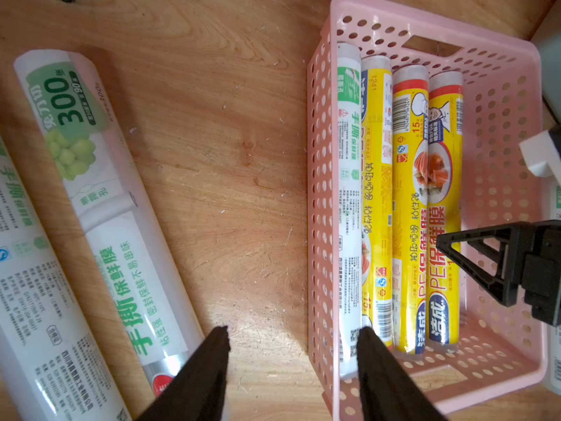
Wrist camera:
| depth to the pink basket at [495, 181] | 286mm |
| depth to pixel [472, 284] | 314mm |
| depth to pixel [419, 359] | 260mm |
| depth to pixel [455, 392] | 228mm |
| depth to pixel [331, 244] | 199mm |
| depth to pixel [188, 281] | 236mm |
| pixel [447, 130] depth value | 260mm |
